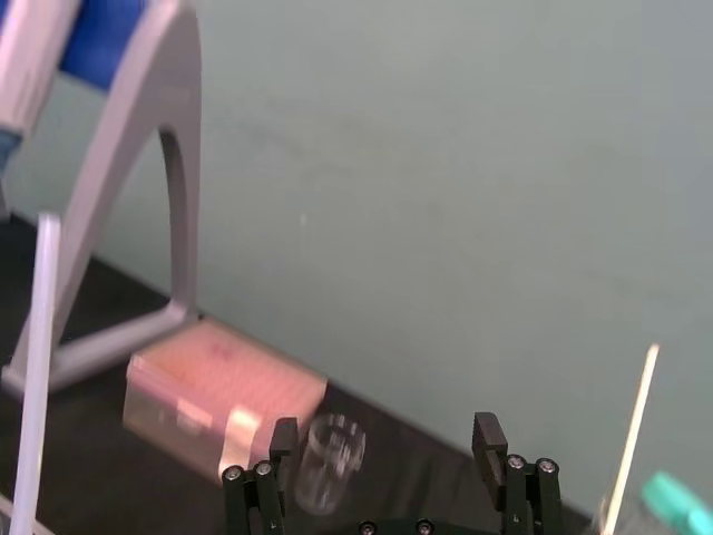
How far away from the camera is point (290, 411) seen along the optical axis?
0.977 ft

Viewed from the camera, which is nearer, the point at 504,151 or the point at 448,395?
the point at 504,151

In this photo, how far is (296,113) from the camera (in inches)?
26.68

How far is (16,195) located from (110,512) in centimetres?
92.5

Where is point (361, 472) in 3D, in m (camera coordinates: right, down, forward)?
(0.000, 0.150, 0.333)

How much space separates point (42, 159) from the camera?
2.814ft

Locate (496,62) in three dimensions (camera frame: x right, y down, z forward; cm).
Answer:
(17.8, -27.9, 57.4)

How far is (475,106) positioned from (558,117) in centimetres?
10.8

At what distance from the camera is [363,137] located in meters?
0.65

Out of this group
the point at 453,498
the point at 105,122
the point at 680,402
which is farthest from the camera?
the point at 680,402

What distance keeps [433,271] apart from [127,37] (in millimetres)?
487

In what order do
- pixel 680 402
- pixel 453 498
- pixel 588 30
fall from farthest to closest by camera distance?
pixel 680 402
pixel 588 30
pixel 453 498

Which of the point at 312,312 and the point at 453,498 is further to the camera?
the point at 312,312

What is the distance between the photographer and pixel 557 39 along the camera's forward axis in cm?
54.6

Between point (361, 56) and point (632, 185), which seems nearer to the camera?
point (632, 185)

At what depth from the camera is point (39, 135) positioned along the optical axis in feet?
2.77

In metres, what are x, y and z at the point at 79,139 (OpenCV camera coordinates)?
(-0.529, -0.254, 0.818)

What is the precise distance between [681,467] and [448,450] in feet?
1.50

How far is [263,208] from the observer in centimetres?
73.5

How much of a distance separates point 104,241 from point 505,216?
74.9 centimetres

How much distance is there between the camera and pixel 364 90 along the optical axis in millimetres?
636

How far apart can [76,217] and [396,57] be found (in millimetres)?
486

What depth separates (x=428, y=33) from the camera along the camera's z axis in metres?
0.59
